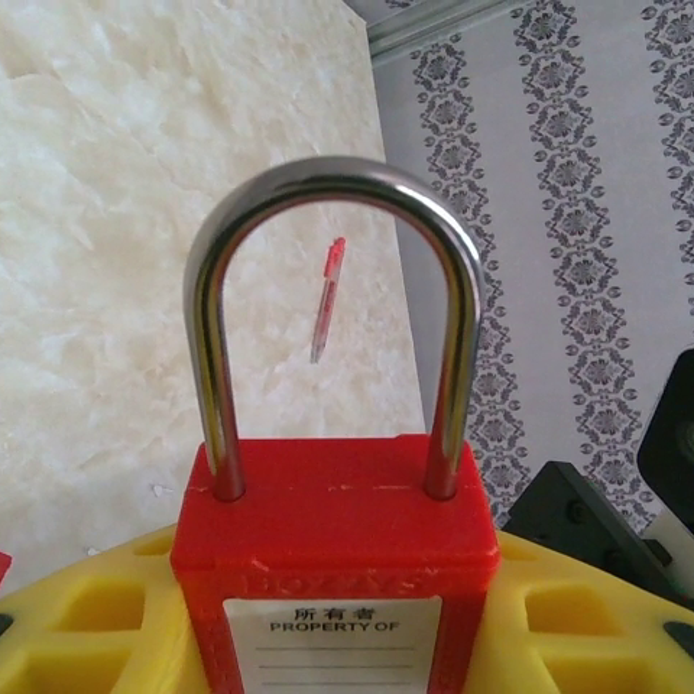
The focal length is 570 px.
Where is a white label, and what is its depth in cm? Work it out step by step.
Position in the image: (333, 636)
Edges: (235, 646), (434, 645)
Size in pixels = √((434 − 235)² + (646 − 645)²) = 199 px
Actual size ≈ 2.6 cm
Distance = focal length × actual size ÷ size in pixels = 570 × 2.6 ÷ 199 = 7.4 cm
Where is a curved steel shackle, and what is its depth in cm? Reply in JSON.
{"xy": [333, 180], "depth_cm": 5.3}
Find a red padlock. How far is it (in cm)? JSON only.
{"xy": [333, 550], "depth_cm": 6.6}
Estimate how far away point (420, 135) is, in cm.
75.6
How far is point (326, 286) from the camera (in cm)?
53.4
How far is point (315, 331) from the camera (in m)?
0.508
